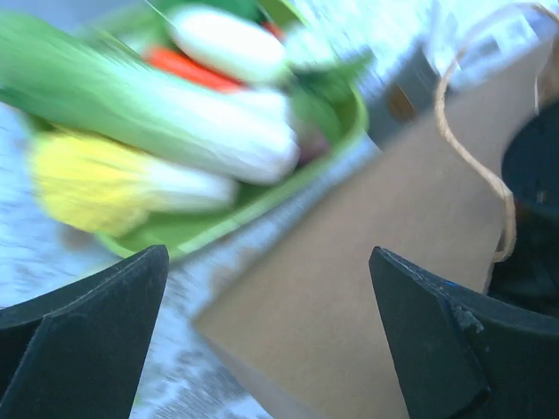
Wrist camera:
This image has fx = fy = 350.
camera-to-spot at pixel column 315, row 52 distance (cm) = 39
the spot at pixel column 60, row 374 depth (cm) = 7
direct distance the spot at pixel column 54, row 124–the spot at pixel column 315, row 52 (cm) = 28
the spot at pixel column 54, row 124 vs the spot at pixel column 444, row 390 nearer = spot at pixel column 444, row 390
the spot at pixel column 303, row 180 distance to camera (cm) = 40
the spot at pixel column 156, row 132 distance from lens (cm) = 32
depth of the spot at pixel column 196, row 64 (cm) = 38
